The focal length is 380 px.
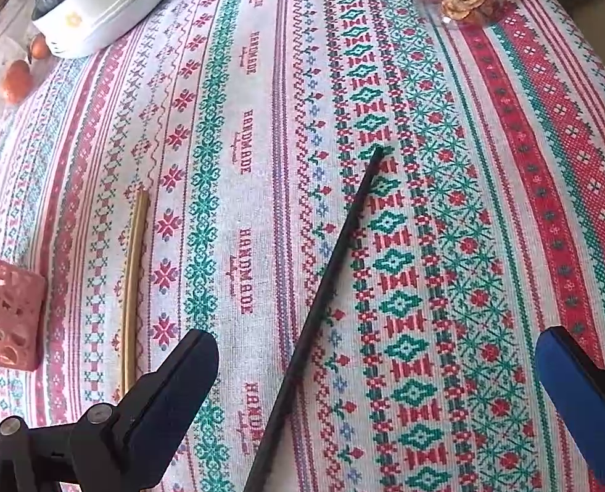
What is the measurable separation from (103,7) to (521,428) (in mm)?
395

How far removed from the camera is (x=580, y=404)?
0.228 ft

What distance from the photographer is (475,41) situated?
0.173 meters

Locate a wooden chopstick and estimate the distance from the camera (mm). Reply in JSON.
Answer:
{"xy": [134, 276], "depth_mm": 192}

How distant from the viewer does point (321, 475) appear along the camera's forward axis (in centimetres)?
13.2

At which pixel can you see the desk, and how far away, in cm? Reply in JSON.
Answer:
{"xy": [501, 190], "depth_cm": 14.3}

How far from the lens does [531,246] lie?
0.428 feet

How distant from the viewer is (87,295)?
206mm

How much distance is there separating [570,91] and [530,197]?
6.9 cm

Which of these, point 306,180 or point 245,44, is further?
point 245,44

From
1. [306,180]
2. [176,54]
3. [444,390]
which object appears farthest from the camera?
[176,54]

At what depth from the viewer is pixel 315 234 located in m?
0.166

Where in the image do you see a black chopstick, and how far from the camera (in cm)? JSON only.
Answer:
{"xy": [316, 320], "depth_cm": 15.2}

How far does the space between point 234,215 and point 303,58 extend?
0.101m

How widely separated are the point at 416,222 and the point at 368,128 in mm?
55

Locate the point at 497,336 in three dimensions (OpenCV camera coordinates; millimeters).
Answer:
(72, 35, 127)

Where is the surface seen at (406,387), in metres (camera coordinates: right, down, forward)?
(0.037, 0.054, 0.133)

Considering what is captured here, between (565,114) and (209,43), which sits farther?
(209,43)

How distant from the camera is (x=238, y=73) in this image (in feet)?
0.718

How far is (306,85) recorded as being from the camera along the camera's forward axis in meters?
0.196
